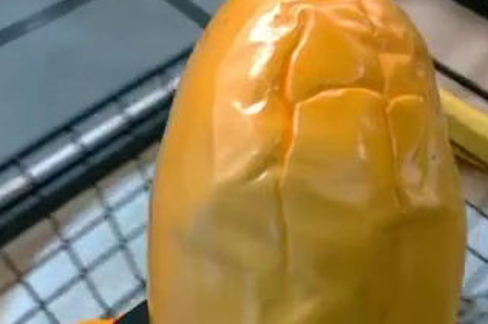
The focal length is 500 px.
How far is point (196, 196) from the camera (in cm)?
7.1
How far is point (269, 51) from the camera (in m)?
0.071
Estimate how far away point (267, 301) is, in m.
0.066
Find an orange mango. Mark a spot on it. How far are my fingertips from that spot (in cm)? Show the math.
Where the fingertips would meet: pixel (292, 323), depth ≈ 11.0 cm
Orange mango: pixel (306, 232), depth ≈ 6.4 cm
Forward = object depth − fingertip depth = 6.4 − 11.0 = -4.6 cm
Right of the fingertips ≈ -0.2 cm
Down from the fingertips ≈ -2.0 cm
Straight-line distance = √(forward² + right² + down²) = √((-4.6)² + (-0.2)² + (-2.0)²) = 5.0 cm
